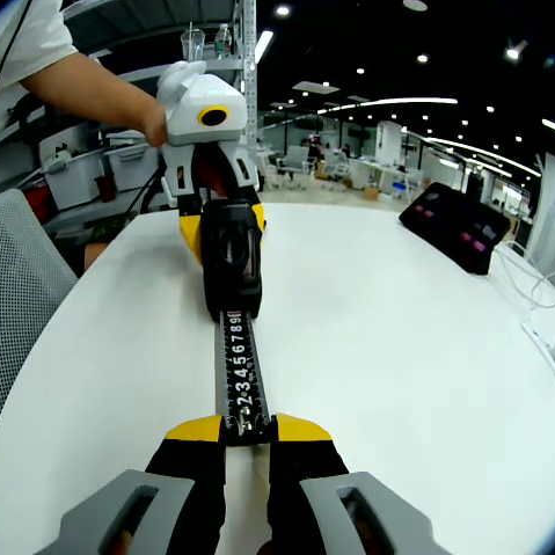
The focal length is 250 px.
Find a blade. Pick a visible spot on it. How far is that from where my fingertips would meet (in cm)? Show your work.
Where the fingertips would meet: at (254, 405), depth: about 12.5 cm
Blade: at (243, 409), depth: about 11.7 cm
Forward = object depth - fingertip depth = 11.7 - 12.5 = -0.8 cm
Right of the fingertips: about -0.6 cm
Down from the fingertips: about -0.2 cm
Straight-line distance = sqrt(forward^2 + right^2 + down^2) = sqrt((-0.8)^2 + (-0.6)^2 + (-0.2)^2) = 1.0 cm
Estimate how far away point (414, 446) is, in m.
0.10
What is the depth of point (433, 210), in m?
0.37
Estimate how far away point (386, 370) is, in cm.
16.1
